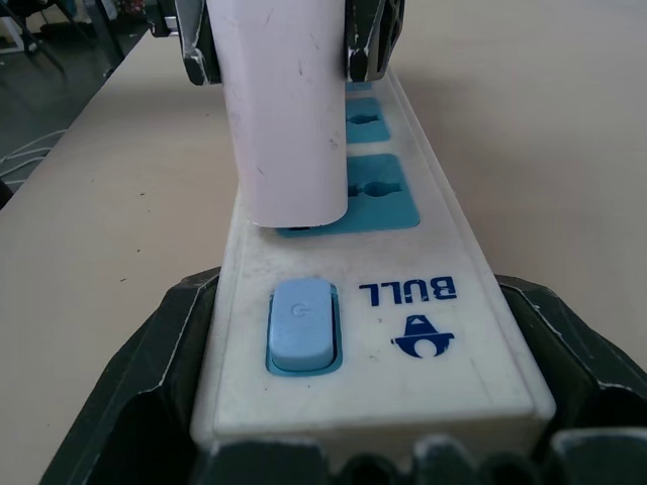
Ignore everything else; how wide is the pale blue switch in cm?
Around 1.1 centimetres.
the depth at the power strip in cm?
Around 7.8 centimetres.
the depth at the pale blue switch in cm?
Around 6.8 centimetres.
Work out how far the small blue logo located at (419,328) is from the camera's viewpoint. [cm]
Around 7.0 centimetres.
